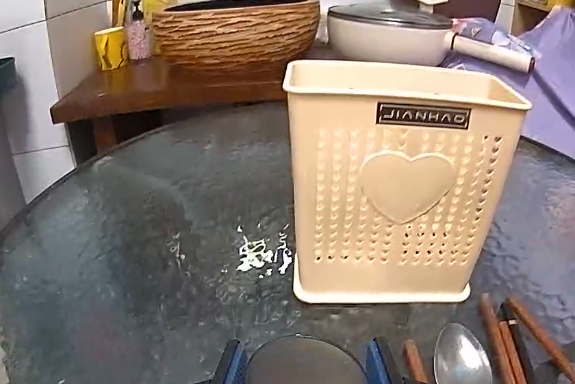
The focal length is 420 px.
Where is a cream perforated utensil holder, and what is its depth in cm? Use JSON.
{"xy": [402, 155], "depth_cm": 22.9}
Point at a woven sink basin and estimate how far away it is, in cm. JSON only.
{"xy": [269, 31], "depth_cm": 74.6}
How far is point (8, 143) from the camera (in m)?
0.791
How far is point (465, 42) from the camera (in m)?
0.765
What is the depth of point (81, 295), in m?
0.301
